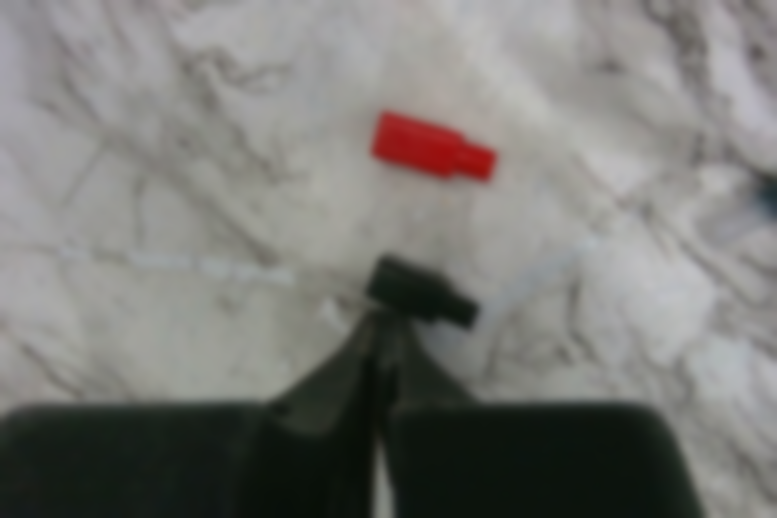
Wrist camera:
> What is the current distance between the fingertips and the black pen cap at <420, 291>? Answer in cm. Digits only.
1.8
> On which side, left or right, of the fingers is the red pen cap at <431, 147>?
right
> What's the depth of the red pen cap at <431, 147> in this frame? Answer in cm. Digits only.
12.8
